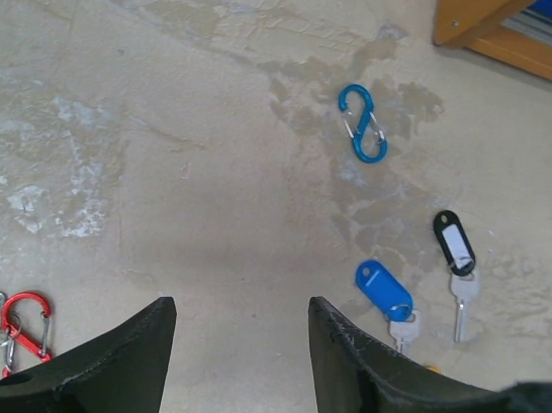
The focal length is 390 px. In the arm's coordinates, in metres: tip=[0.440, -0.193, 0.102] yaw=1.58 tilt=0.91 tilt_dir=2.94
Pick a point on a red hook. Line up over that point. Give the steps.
Red hook: at (33, 347)
Spot straight below the gripper: (208, 289)
Gap right in the picture ~ -0.090 m
Gap up in the picture ~ -0.028 m
Picture right, in the arm's axes = (cos(yaw), sin(yaw)) = (cos(1.58), sin(1.58)) = (-0.009, 1.000)
Picture up, in the arm's axes = (-sin(yaw), cos(yaw)) = (-1.000, -0.009)
Move = gap right * picture right + gap up * picture up = -0.090 * (-0.009, 1.000) + (-0.028) * (-1.000, -0.009) = (0.029, -0.090) m
Goal = tip + move = (0.440, -0.193) + (0.029, -0.090) = (0.469, -0.283) m
Distance to move = sqrt(0.029**2 + (-0.090)**2) = 0.095 m
Lined up before the move (within 0.02 m)? 0.095 >= 0.02, so no
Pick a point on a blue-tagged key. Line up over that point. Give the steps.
Blue-tagged key: at (373, 279)
Spot straight below the gripper: (208, 289)
Gap right in the picture ~ 0.106 m
Gap up in the picture ~ 0.005 m
Picture right, in the arm's axes = (cos(yaw), sin(yaw)) = (cos(1.58), sin(1.58)) = (-0.009, 1.000)
Picture up, in the arm's axes = (-sin(yaw), cos(yaw)) = (-1.000, -0.009)
Move = gap right * picture right + gap up * picture up = 0.106 * (-0.009, 1.000) + 0.005 * (-1.000, -0.009) = (-0.006, 0.106) m
Goal = tip + move = (0.440, -0.193) + (-0.006, 0.106) = (0.434, -0.087) m
Distance to move = sqrt((-0.006)**2 + 0.106**2) = 0.106 m
Lined up before the move (within 0.02 m)? 0.106 >= 0.02, so no
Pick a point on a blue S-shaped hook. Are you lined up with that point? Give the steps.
Blue S-shaped hook: at (357, 134)
Spot straight below the gripper: (208, 289)
Gap right in the picture ~ 0.093 m
Gap up in the picture ~ 0.097 m
Picture right, in the arm's axes = (cos(yaw), sin(yaw)) = (cos(1.58), sin(1.58)) = (-0.009, 1.000)
Picture up, in the arm's axes = (-sin(yaw), cos(yaw)) = (-1.000, -0.009)
Move = gap right * picture right + gap up * picture up = 0.093 * (-0.009, 1.000) + 0.097 * (-1.000, -0.009) = (-0.098, 0.092) m
Goal = tip + move = (0.440, -0.193) + (-0.098, 0.092) = (0.342, -0.101) m
Distance to move = sqrt((-0.098)**2 + 0.092**2) = 0.134 m
Lined up (within 0.02 m)? 0.134 >= 0.02, so no
